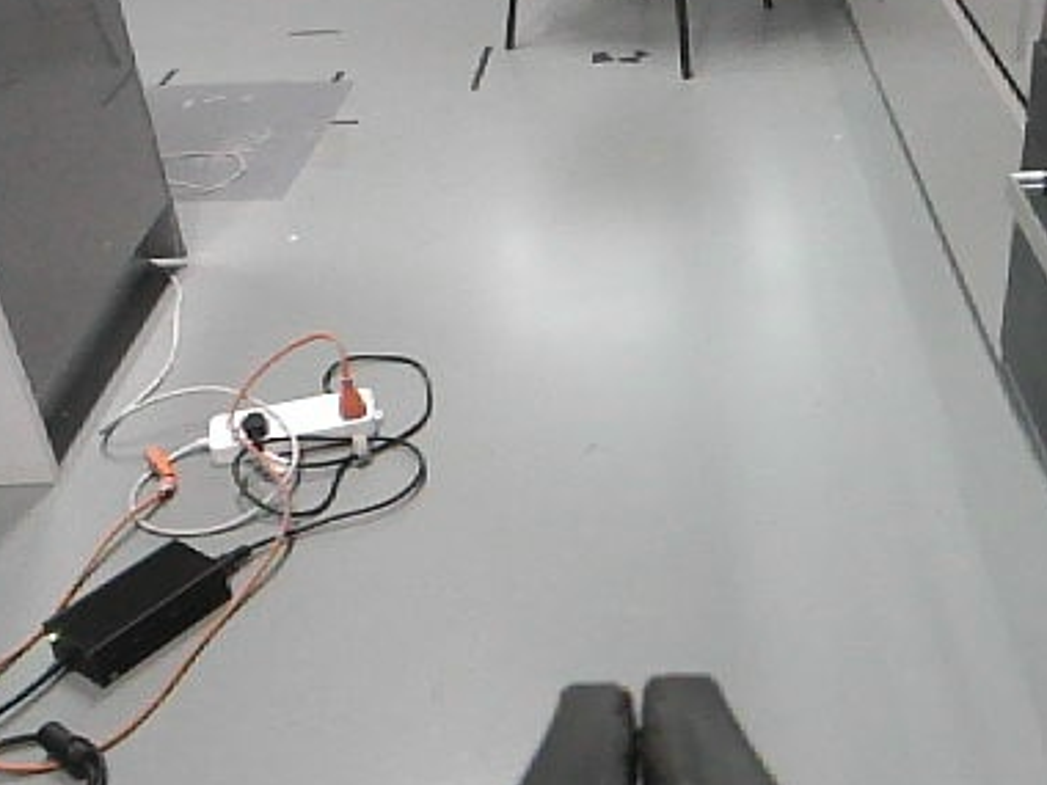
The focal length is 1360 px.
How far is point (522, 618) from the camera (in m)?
1.485
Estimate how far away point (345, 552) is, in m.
1.592
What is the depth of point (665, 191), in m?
2.419
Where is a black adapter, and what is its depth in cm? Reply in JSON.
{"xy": [174, 585], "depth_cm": 148.0}
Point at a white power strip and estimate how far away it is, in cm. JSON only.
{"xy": [315, 417], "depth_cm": 178.7}
